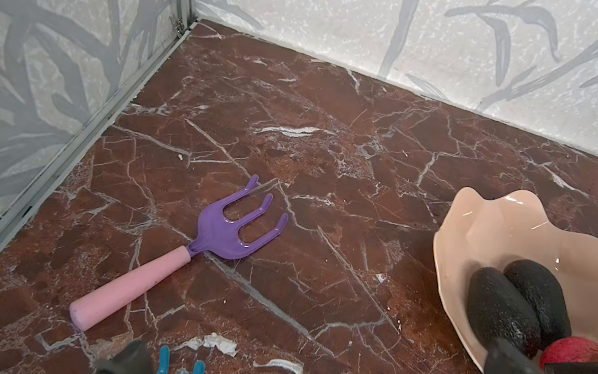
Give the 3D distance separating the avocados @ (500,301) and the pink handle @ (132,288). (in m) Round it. The vector from the avocados @ (500,301) to the pink handle @ (132,288) has a length of 0.35m.
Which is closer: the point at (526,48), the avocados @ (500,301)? Of the point at (526,48) and the avocados @ (500,301), the camera is closer to the avocados @ (500,301).
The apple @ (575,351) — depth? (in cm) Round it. The distance from the camera to the apple @ (575,351) is 30cm.
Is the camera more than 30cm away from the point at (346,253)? yep
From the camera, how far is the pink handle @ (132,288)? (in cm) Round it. In this image, the depth of the pink handle @ (132,288) is roughly 32cm.
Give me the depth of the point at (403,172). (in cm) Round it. The point at (403,172) is at a depth of 49cm.
